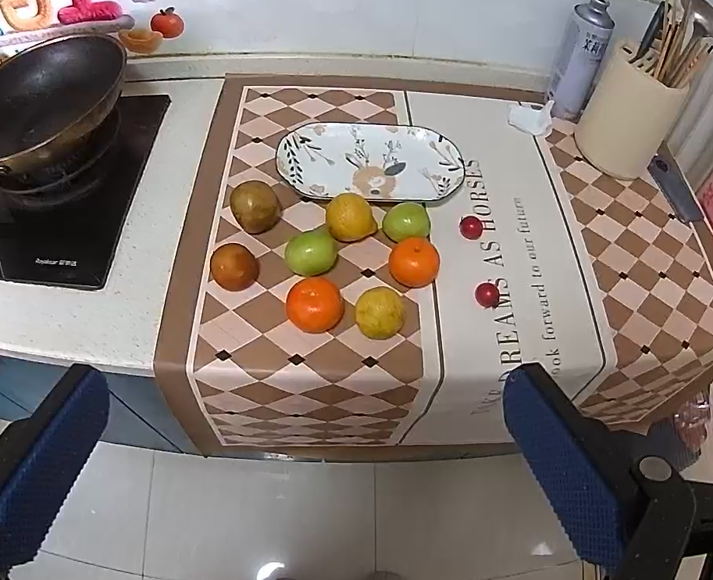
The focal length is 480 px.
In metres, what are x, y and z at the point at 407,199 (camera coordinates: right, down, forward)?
(0.072, -0.124, 0.655)

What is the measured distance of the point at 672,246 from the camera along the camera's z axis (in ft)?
2.22

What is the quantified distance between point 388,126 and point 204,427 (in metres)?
0.54

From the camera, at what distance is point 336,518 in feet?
3.77

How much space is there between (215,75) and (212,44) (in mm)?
61

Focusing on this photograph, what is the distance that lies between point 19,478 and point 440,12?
2.796 feet

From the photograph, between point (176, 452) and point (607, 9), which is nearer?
point (607, 9)

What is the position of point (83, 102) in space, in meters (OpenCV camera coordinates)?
(-0.439, -0.294, 0.637)

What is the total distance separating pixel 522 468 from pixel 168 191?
1172mm

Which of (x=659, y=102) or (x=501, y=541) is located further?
(x=501, y=541)

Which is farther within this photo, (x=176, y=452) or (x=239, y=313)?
(x=176, y=452)

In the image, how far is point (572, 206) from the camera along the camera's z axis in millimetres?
699

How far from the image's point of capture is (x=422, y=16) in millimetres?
724

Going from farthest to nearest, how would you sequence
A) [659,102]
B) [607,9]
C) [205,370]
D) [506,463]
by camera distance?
[506,463], [607,9], [659,102], [205,370]

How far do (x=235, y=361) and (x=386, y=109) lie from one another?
1.636ft

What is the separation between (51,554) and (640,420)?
146.3cm

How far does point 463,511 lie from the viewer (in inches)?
46.58

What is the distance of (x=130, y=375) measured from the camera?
0.54 m

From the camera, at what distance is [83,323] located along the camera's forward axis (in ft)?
1.74

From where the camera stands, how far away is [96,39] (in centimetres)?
60.8

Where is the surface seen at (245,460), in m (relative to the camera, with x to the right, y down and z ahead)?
(-0.283, 0.462, 1.200)

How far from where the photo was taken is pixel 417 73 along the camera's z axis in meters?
0.82

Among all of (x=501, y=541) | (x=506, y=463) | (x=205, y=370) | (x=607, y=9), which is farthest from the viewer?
(x=506, y=463)
